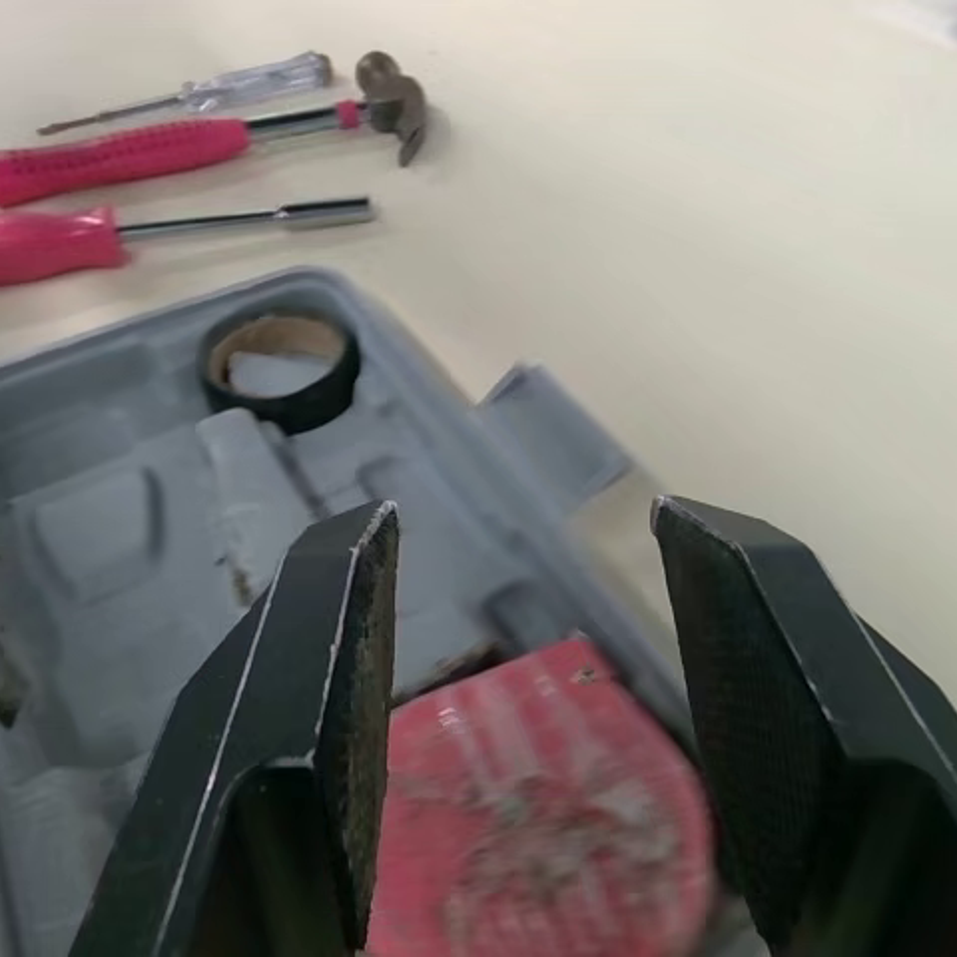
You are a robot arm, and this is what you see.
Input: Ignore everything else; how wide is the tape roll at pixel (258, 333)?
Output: 4.4 cm.
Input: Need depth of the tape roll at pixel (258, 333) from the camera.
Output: 23.1 cm.
